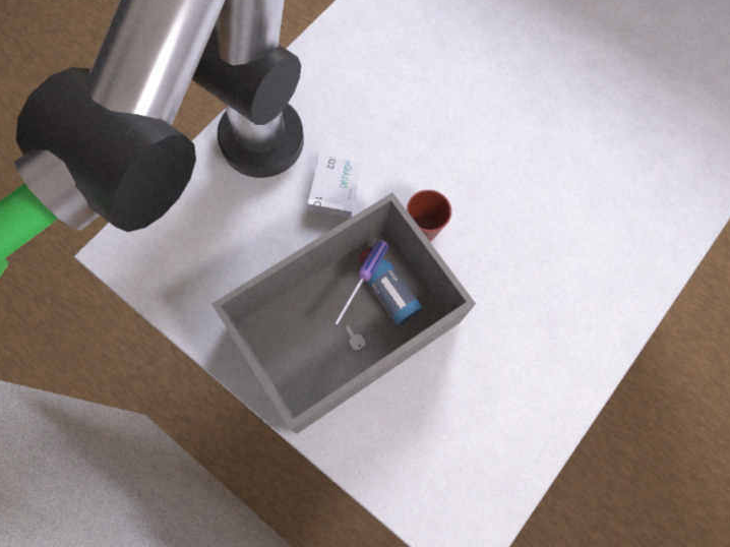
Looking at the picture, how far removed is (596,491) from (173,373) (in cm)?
129.4

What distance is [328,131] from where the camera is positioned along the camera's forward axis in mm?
1040

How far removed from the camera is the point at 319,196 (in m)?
0.974

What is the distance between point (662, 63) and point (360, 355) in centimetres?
76.3

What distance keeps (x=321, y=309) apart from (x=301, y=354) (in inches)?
2.99

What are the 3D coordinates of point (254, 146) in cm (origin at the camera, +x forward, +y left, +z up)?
(96.7, 17.6, 20.1)

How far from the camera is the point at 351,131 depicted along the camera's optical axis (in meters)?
1.042

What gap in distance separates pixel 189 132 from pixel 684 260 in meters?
1.621

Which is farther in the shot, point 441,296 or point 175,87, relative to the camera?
point 441,296

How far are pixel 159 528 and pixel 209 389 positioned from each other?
33.56 inches

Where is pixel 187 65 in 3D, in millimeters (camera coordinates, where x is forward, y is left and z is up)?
(565, 165, 194)

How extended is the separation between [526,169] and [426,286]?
273 millimetres

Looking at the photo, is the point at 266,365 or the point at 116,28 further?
the point at 266,365

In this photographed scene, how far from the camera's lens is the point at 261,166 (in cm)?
97.8

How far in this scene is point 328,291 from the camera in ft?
3.127

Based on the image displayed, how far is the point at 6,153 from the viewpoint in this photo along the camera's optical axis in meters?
2.027

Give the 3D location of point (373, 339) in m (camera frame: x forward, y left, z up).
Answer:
(0.933, -0.013, -0.101)

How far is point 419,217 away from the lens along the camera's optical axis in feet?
3.262

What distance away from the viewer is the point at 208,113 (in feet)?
6.876

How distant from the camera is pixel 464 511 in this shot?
34.10 inches
